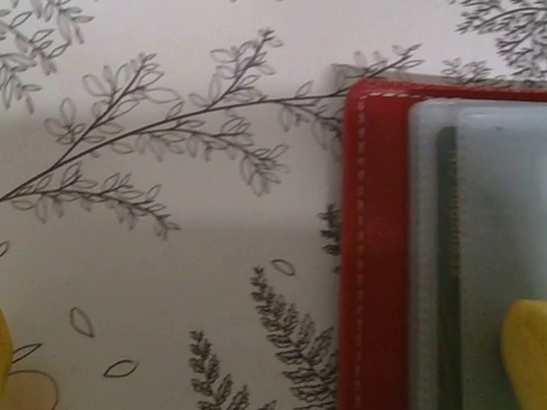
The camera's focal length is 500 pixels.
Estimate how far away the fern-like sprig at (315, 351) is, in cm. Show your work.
Actual size ≈ 1.1 cm
Edges: (283, 362), (334, 345)
Apparent size = √((334 - 283)² + (362 - 345)²) = 54 px
Depth = focal length × actual size / apparent size = 500 × 1.1 / 54 = 10.2 cm
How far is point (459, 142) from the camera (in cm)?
10.0
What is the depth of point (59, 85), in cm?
10.6
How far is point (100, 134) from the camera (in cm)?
10.5
